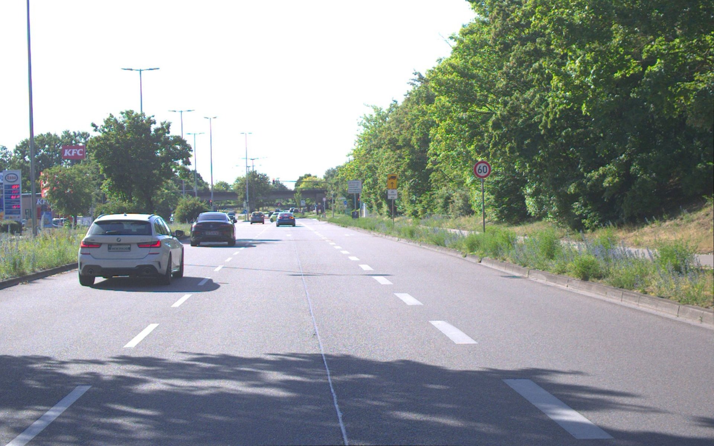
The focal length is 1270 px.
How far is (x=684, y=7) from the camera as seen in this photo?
23255mm

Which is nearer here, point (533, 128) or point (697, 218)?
point (697, 218)

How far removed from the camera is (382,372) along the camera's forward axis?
11.9 metres

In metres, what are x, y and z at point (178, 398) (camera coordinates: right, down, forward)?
(-1.44, 1.46, 10.40)

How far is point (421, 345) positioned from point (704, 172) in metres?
28.1

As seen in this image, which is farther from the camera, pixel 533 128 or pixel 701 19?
pixel 533 128

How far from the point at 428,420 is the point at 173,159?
190 feet

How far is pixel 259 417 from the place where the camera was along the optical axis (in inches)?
367

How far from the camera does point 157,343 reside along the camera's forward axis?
574 inches

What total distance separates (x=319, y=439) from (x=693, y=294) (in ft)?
36.5

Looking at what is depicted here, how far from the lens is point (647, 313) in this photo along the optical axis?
18.3 meters

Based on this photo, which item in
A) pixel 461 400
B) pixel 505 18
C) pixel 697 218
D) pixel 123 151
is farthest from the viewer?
pixel 123 151

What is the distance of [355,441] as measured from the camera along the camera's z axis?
845 centimetres

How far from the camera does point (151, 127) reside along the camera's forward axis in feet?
217

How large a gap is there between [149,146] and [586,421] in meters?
58.3

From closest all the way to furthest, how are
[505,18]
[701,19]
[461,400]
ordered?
[461,400] → [701,19] → [505,18]

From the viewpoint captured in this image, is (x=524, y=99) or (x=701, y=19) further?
(x=524, y=99)

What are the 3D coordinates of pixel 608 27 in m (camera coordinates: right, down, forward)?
(5.01, -3.73, 25.10)

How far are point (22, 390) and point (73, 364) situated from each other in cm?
171

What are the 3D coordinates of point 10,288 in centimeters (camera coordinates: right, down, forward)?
(-661, 133, 2449)

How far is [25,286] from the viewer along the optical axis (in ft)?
82.0

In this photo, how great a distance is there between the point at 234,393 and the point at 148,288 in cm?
1405

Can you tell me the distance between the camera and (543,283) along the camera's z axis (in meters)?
26.0
